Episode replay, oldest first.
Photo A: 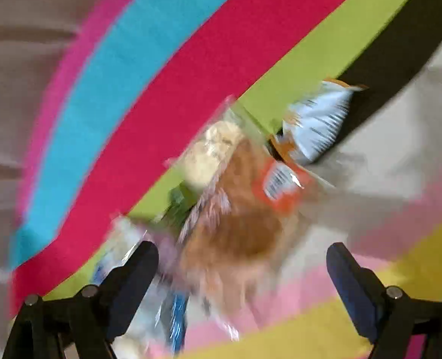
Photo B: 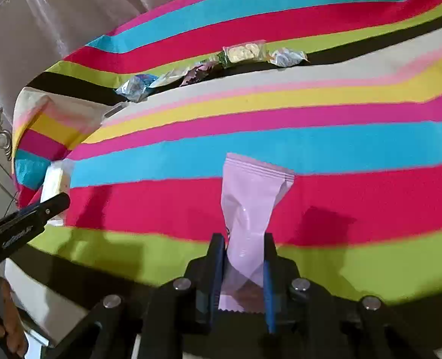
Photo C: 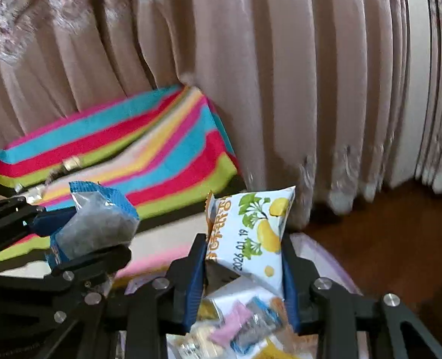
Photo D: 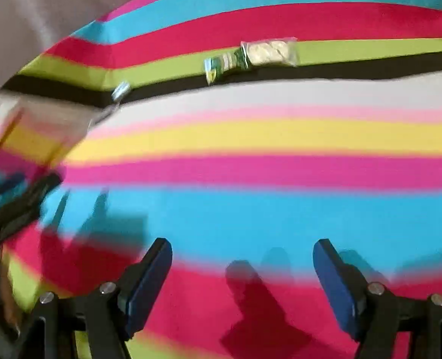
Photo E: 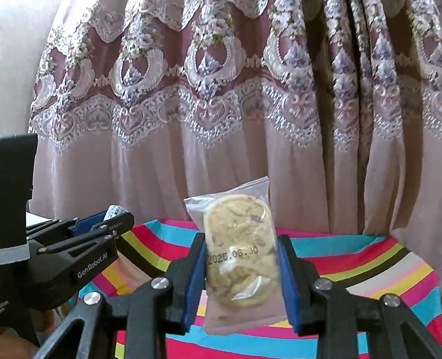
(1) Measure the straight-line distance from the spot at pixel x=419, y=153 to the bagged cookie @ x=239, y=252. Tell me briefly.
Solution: About 0.645 metres.
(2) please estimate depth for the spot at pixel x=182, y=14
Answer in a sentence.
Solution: It's 0.701 metres away.
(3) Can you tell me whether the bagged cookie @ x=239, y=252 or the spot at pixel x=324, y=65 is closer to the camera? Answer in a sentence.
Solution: The bagged cookie @ x=239, y=252 is nearer the lens.
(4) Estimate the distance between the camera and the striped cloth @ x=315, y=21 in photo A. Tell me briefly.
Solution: 0.133 metres or so.
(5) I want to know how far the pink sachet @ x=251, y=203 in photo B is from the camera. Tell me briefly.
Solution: Somewhere near 0.115 metres.
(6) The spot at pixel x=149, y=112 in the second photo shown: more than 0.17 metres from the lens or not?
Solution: yep
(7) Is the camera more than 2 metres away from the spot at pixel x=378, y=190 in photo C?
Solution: nope
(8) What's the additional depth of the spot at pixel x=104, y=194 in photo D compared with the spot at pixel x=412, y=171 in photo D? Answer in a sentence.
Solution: The spot at pixel x=104, y=194 in photo D sits 0.097 metres further back.
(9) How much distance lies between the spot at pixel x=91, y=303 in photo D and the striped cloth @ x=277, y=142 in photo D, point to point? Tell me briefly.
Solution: roughly 0.192 metres
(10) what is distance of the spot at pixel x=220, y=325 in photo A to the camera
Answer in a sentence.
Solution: It's 0.147 metres away.
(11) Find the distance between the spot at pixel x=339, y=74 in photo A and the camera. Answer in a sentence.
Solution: It's roughly 0.131 metres from the lens.
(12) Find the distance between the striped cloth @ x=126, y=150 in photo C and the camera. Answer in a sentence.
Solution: It's roughly 0.659 metres from the lens.
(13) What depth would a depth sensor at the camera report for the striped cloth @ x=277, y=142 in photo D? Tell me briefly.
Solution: About 0.209 metres from the camera.
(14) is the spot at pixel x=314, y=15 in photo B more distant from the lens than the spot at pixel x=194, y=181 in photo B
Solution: yep
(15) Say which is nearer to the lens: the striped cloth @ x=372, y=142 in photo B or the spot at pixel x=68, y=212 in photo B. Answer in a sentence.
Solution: I'd say the striped cloth @ x=372, y=142 in photo B.
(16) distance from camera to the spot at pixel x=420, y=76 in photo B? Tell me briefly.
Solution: About 0.190 metres from the camera.
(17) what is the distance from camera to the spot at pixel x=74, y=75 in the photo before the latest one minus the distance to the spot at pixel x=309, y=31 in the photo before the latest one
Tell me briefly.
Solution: Roughly 0.059 metres.
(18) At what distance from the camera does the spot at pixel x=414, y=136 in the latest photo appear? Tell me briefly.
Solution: Around 0.467 metres.
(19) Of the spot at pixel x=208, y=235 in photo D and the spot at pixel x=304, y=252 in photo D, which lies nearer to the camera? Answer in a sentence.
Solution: The spot at pixel x=304, y=252 in photo D is in front.
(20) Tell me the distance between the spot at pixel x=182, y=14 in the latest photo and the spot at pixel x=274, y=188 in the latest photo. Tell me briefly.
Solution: Just about 0.713 metres.
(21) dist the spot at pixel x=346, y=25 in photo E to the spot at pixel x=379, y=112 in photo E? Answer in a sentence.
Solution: I'd say 0.275 metres.
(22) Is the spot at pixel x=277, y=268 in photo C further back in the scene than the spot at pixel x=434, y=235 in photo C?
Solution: nope
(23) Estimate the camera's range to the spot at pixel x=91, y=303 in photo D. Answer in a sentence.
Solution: That's 0.067 metres.
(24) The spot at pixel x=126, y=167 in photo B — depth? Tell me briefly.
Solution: Roughly 0.285 metres.
